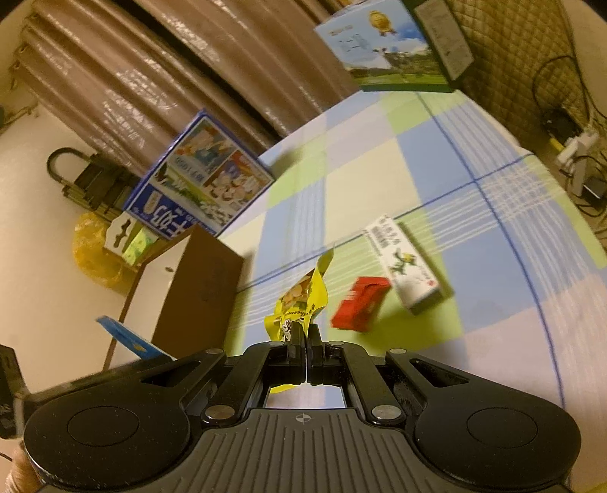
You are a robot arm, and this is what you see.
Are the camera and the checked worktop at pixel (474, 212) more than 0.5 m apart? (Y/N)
N
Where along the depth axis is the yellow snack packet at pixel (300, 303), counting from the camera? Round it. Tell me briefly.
About 0.14 m.
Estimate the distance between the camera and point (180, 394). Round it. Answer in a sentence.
That's 0.06 m.
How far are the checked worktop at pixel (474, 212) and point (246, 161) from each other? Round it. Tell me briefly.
About 0.46 m, straight-line.
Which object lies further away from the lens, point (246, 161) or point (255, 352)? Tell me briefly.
Point (246, 161), I'd say.
